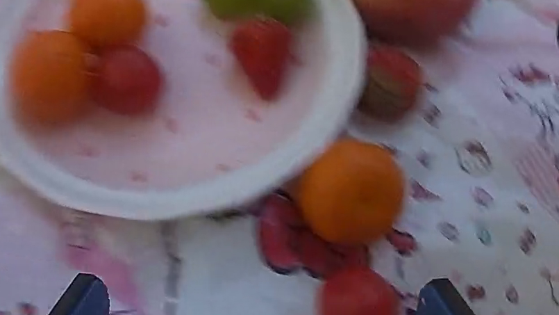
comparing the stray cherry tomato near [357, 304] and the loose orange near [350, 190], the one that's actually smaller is the stray cherry tomato.
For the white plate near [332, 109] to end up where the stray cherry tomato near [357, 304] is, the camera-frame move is 0.1 centimetres to the right, 7.2 centimetres down and 4.9 centimetres back.
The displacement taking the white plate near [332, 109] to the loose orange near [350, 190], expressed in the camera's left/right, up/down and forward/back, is 0.2 centimetres to the right, 3.4 centimetres down and 2.6 centimetres back.
